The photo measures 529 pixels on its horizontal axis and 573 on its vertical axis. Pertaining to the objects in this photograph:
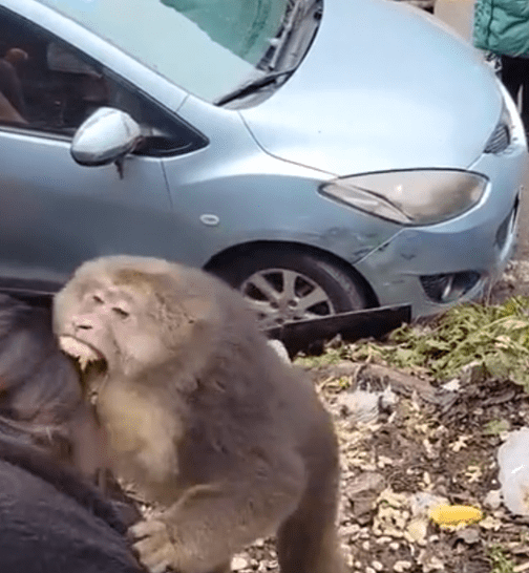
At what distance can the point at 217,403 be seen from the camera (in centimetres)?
239

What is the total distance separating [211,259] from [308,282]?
0.38 metres

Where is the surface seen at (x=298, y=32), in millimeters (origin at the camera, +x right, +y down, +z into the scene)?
(144, -1078, 5122)

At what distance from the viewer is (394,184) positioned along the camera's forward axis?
456 cm

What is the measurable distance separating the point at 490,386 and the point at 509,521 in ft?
2.01

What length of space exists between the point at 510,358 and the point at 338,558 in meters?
1.30

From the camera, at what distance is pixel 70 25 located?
453 cm

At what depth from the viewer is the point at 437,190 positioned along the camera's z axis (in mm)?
4607

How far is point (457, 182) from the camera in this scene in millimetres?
4656

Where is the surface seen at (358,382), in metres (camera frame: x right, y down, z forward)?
(0.31, 0.32, 4.01)

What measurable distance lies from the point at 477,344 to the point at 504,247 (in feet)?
3.03

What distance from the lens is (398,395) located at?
3.91 meters

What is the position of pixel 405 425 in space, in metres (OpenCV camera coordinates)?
(0.44, 0.43, 3.74)

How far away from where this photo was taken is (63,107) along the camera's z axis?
15.2 ft

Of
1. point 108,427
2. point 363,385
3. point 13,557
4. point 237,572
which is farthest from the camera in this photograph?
point 363,385

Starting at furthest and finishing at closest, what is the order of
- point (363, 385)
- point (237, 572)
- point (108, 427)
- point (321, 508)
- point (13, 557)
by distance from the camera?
point (363, 385) → point (237, 572) → point (321, 508) → point (108, 427) → point (13, 557)

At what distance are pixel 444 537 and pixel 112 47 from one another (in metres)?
2.28

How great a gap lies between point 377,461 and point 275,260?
1254mm

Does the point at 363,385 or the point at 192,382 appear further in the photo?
the point at 363,385

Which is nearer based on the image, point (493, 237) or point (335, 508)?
point (335, 508)

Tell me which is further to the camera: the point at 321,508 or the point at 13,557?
the point at 321,508

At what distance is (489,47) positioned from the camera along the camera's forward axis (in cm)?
629

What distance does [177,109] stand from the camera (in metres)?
4.53
